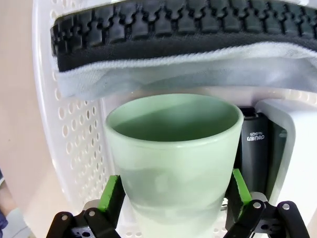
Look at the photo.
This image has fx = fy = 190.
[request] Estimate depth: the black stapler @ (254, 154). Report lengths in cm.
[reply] 14 cm
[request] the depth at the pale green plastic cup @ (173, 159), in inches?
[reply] 3 in
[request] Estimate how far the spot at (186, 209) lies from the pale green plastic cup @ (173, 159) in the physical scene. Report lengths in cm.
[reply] 4 cm
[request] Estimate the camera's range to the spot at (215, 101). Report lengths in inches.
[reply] 5 in
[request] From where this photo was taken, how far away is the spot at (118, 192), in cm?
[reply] 12 cm
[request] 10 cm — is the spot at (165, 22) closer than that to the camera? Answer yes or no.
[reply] Yes
